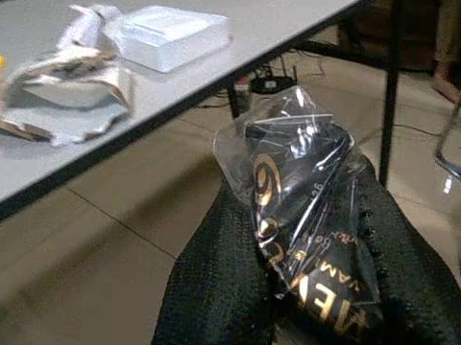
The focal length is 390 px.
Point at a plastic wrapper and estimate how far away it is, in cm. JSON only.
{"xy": [290, 163], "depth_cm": 7.6}
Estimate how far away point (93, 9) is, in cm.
46.3
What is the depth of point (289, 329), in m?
0.064
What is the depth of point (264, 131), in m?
0.085
